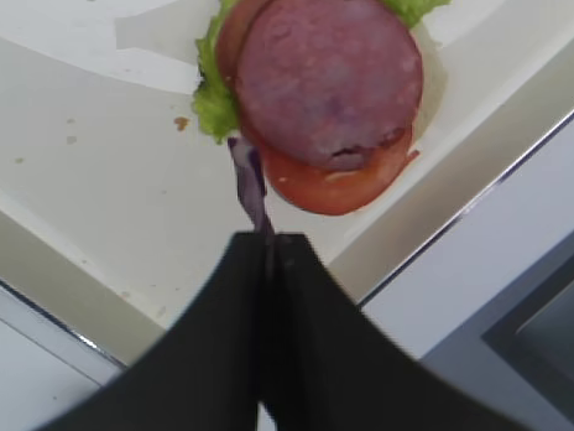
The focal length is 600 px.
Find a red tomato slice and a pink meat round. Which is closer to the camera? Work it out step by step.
Red tomato slice: pixel (312, 190), depth ≈ 22.2 cm
Pink meat round: pixel (329, 79), depth ≈ 20.1 cm
Comparison: 20.1 < 22.2
Closer to the camera: pink meat round
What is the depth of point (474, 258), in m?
0.270
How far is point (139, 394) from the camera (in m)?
0.065
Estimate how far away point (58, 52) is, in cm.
22.5
